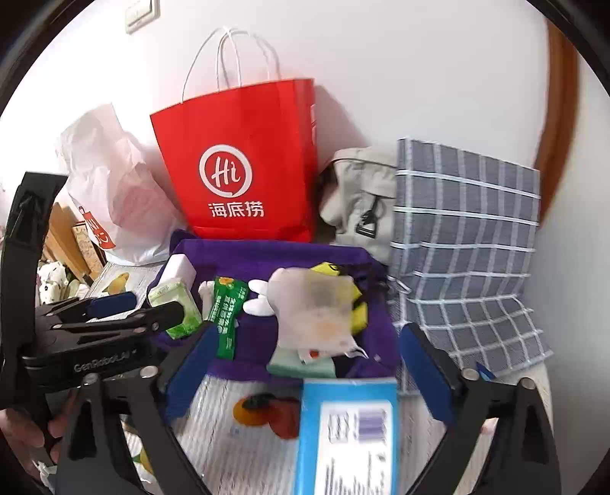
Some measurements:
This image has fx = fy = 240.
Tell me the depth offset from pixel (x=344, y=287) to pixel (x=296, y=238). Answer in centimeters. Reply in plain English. 9.3 cm behind.
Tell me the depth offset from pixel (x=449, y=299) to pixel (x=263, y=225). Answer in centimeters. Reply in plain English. 6.8 cm behind.
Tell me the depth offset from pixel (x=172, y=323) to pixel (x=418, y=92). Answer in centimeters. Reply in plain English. 13.4 cm behind.
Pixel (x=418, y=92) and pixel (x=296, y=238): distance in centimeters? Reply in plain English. They're about 32.6 cm apart.
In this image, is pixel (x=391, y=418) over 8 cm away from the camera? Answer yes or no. yes
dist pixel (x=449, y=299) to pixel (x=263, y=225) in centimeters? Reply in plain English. approx 30.5 cm
